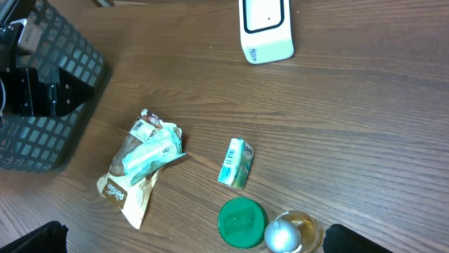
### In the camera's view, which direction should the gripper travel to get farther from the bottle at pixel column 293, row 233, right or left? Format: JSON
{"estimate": "left"}

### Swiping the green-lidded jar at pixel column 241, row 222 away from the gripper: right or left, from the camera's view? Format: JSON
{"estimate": "right"}

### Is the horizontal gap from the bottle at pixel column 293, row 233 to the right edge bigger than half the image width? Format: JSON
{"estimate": "no"}

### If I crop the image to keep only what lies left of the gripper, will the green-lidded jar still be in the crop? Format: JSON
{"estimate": "no"}

